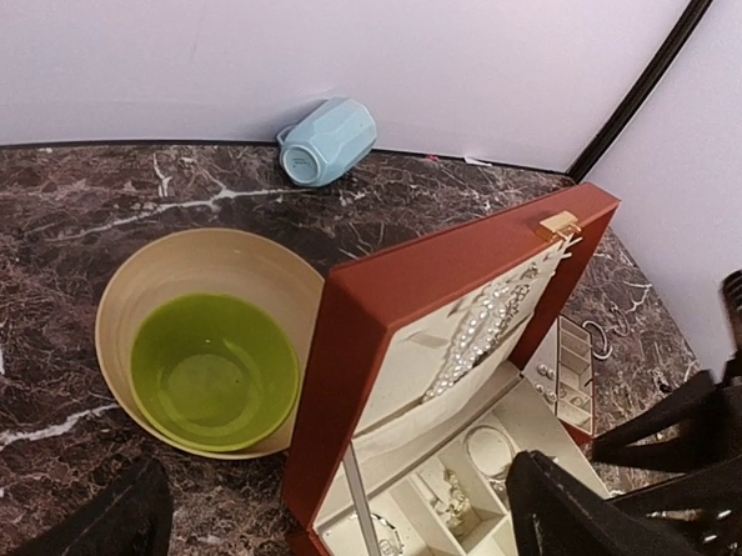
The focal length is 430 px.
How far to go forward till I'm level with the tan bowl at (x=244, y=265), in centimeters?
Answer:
27.4 cm.
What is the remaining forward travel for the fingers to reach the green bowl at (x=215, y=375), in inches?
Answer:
6.8 in.
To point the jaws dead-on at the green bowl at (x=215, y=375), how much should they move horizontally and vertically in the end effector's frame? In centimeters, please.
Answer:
8.8 cm left, then 11.1 cm down.
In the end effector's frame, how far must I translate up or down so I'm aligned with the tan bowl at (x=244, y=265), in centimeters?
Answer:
7.0 cm down.
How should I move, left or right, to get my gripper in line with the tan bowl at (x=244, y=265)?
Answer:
Left.
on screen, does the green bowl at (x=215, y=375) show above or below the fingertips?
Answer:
Above.
